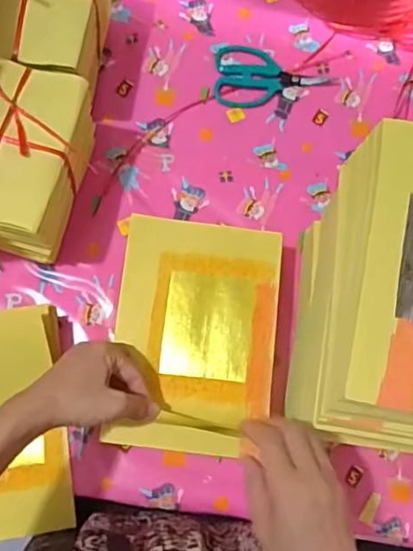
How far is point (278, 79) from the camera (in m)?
0.689
